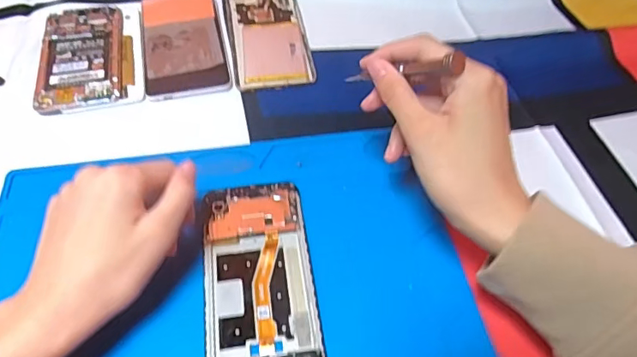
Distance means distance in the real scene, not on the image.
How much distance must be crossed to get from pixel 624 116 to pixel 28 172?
497 millimetres

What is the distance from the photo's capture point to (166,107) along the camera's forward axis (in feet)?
1.417

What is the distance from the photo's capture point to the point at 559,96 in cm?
44.4

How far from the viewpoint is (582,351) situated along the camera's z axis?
0.839ft

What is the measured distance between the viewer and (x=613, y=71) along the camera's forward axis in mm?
466

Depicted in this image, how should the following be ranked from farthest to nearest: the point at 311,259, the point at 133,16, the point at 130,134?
the point at 133,16, the point at 130,134, the point at 311,259

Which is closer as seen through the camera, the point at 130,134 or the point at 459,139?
the point at 459,139

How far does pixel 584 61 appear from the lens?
0.474 meters

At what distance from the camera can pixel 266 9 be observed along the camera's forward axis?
1.709 feet

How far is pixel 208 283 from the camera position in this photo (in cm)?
32.6

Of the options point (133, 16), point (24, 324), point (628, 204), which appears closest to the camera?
point (24, 324)

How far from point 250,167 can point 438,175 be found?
6.43 inches

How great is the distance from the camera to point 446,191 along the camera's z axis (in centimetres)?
27.7

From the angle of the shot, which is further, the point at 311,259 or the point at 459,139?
the point at 311,259

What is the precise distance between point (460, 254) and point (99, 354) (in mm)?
240

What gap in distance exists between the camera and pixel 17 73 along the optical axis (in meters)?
0.458

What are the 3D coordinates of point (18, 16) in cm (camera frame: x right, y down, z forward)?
(-31.2, -16.8, 51.1)

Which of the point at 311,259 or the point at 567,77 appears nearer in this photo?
the point at 311,259

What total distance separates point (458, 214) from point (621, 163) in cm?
21.5

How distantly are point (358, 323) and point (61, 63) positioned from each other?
13.95 inches

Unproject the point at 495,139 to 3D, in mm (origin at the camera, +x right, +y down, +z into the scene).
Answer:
(98, -21, 275)

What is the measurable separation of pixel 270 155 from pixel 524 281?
213 mm

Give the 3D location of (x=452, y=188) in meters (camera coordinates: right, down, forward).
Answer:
(0.074, 0.006, 0.275)
